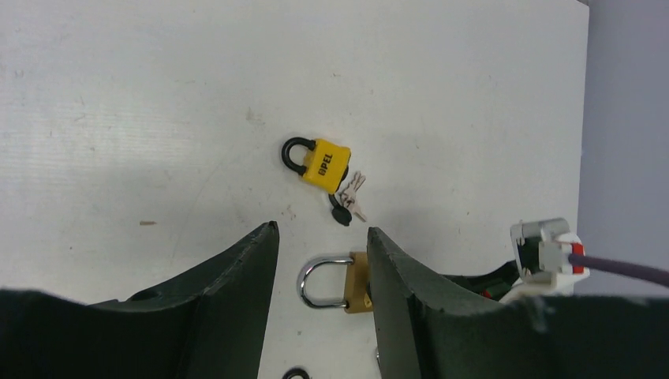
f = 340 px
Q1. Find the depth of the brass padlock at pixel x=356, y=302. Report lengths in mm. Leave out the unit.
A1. 370

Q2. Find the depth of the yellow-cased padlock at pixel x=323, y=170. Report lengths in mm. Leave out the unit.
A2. 329

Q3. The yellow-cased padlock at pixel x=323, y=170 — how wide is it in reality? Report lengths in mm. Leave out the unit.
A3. 43

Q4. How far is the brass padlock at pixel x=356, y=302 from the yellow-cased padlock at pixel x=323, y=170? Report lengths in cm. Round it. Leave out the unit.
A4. 15

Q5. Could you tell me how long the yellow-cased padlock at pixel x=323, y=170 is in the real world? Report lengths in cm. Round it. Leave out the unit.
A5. 7

